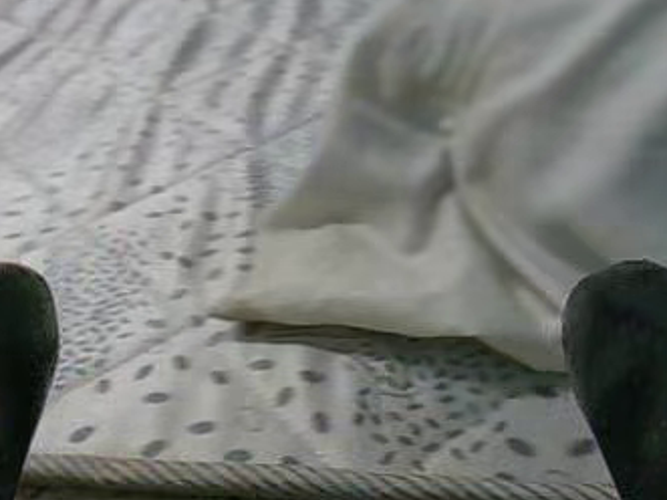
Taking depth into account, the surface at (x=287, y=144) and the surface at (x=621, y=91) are 21.7 cm apart.
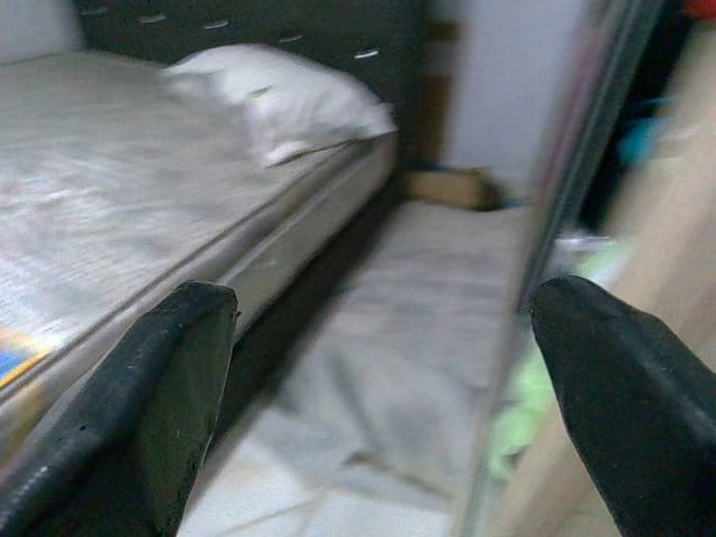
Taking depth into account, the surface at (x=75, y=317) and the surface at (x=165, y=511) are 61.8 cm apart.
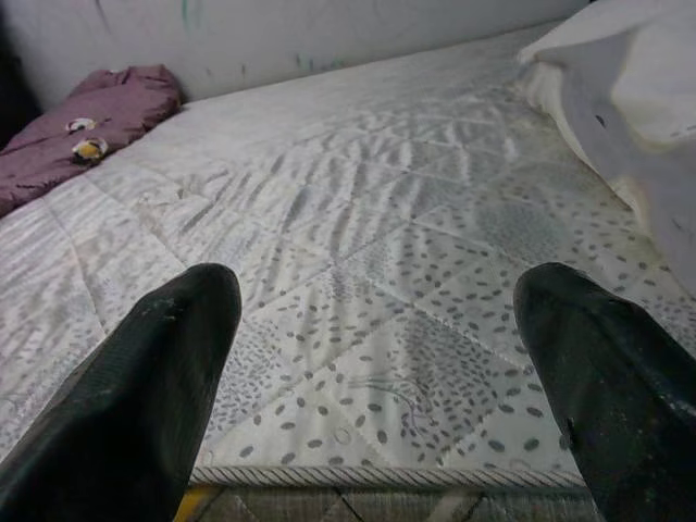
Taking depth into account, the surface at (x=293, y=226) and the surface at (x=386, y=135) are 29.7 cm apart.
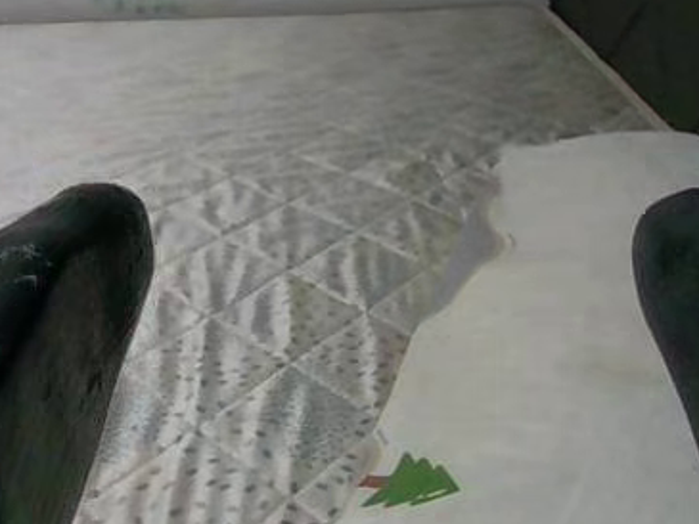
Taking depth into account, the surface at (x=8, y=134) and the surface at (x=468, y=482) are 84.3 cm apart.
